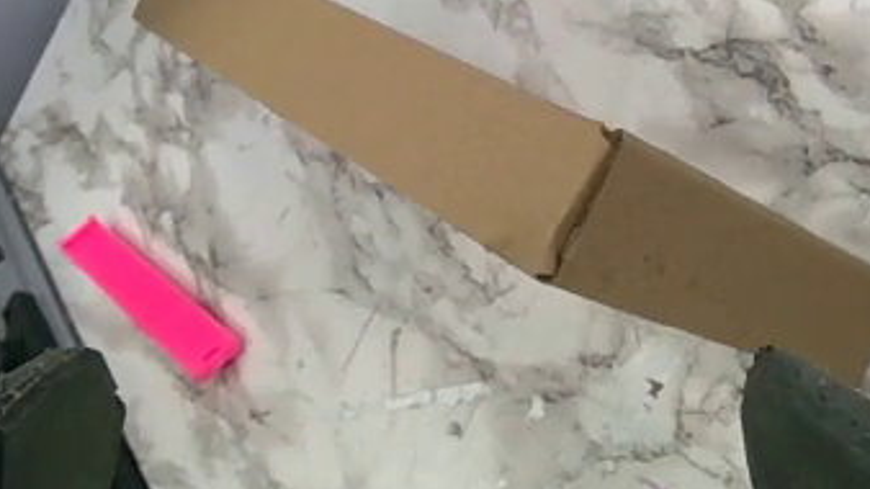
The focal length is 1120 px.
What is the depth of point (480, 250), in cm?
40.6
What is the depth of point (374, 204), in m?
0.453
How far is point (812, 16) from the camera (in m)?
0.332
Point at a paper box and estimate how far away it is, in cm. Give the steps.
Location: (498, 150)
Opposite edges: (479, 244), (545, 101)
Span in pixels = √((545 − 479)² + (244 − 101)²) = 157 px
Actual span ≈ 3.0 cm
Depth = focal length × actual span ÷ span in pixels = 1120 × 3.0 ÷ 157 = 21.4 cm
